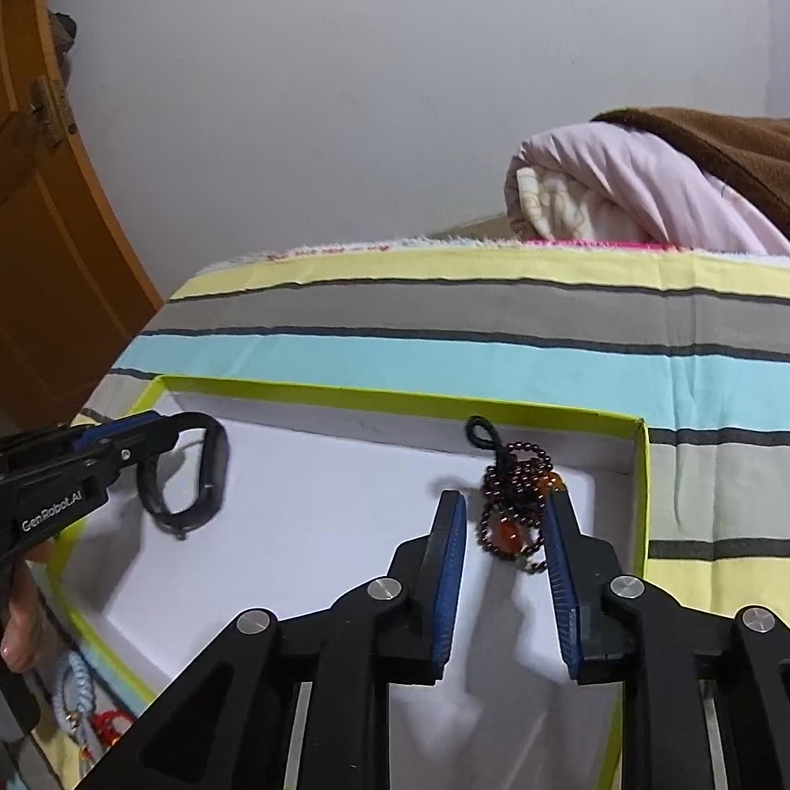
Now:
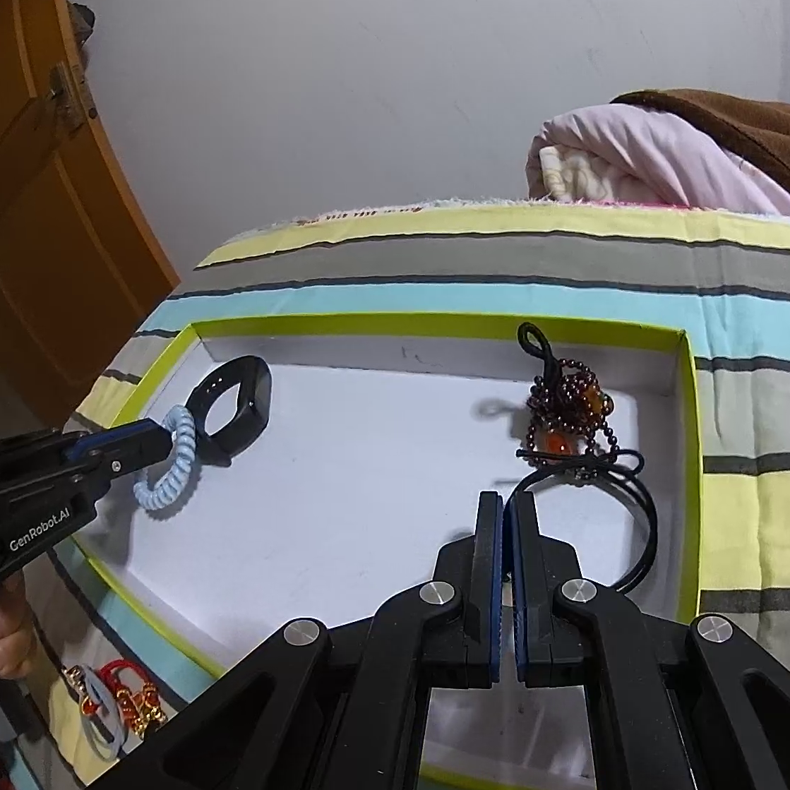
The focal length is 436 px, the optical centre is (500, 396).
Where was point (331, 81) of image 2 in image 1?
[311, 93]
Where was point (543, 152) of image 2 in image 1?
[521, 174]
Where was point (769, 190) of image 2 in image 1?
[752, 219]
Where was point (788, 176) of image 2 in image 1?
[771, 201]
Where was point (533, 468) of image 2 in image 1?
[485, 553]
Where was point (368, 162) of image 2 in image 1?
[348, 176]
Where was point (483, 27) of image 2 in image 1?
[465, 37]
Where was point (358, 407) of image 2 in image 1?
[319, 479]
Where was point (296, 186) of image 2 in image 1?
[276, 200]
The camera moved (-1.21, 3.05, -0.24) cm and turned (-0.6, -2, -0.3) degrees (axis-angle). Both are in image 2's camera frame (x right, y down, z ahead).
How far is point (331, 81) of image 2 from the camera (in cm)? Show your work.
In image 1: (311, 93)
Lens distortion: too large to triangulate
Depth ≈ 84.8 cm
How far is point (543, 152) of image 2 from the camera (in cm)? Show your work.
In image 1: (521, 174)
Lens distortion: too large to triangulate
Depth ≈ 53.0 cm
